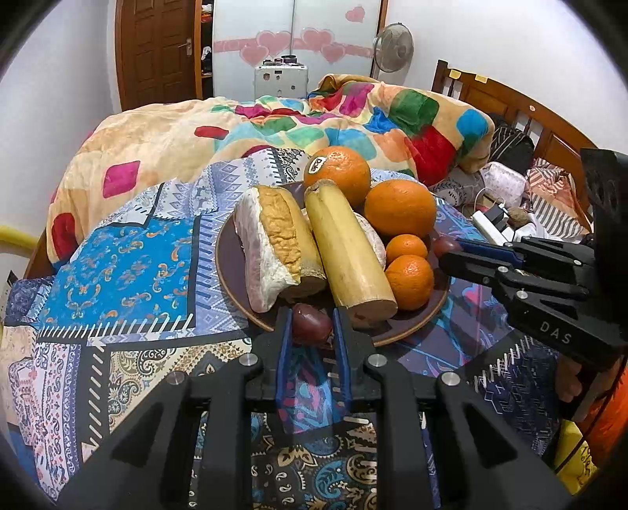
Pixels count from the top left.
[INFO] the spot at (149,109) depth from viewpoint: 22.0 in
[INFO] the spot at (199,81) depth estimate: 51.1 in
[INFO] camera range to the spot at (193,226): 8.6 in
